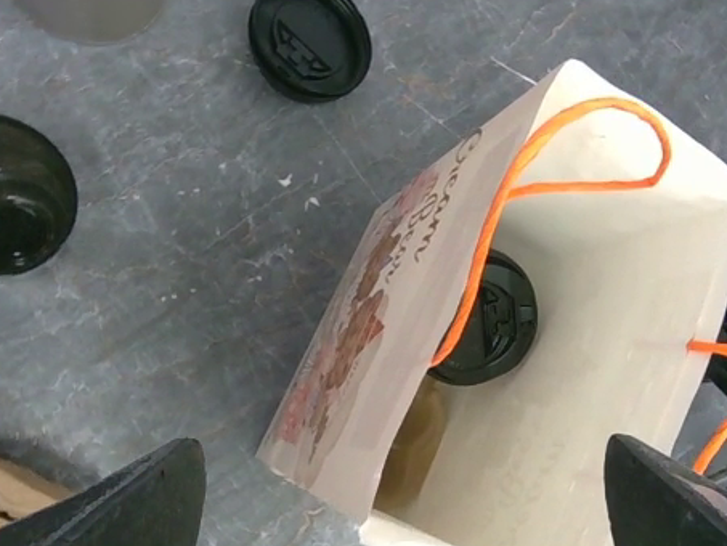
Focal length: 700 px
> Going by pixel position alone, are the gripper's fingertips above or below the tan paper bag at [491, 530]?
above
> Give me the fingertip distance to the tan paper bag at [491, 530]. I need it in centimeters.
25.4
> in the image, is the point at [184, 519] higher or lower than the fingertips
lower
